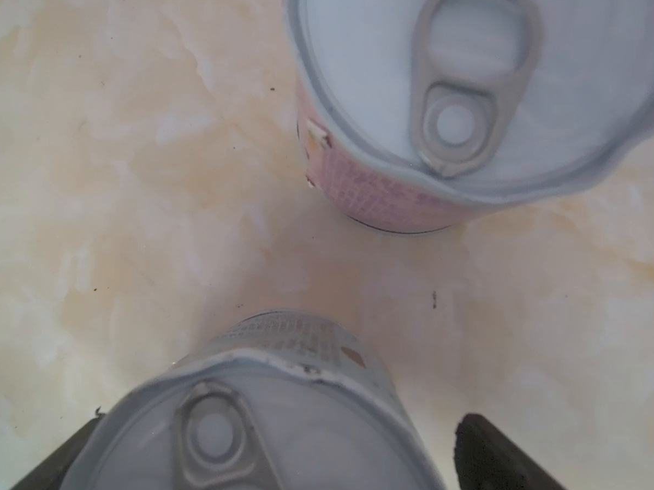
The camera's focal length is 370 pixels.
To line the gripper up with the can @ (500, 49), it should move 40 mm right and 85 mm up.
Relative to the camera, the can @ (500, 49) sits at a depth of 66 mm.
